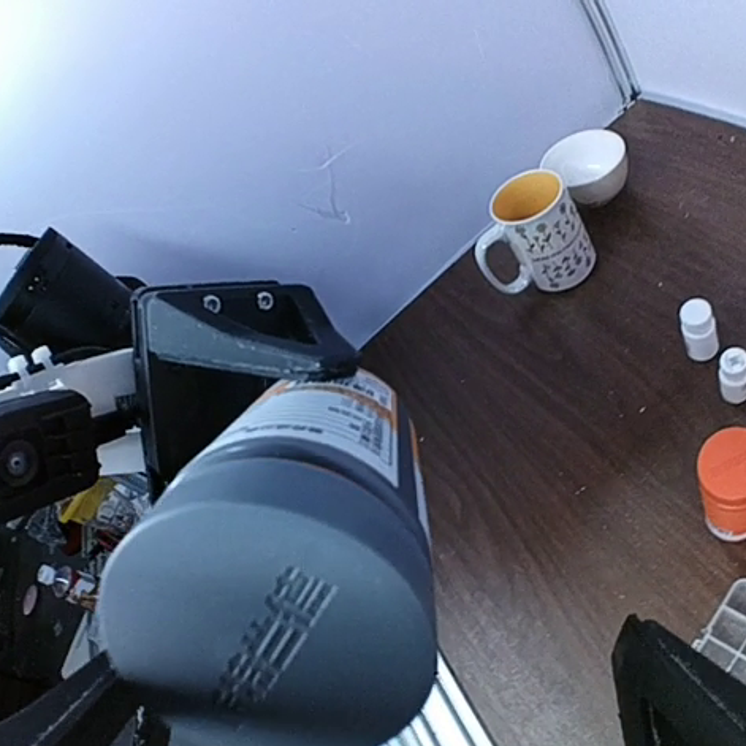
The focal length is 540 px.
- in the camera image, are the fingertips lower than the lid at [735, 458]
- Yes.
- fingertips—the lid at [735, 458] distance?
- Roughly 30.3 centimeters.
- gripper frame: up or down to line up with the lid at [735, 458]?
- Down.
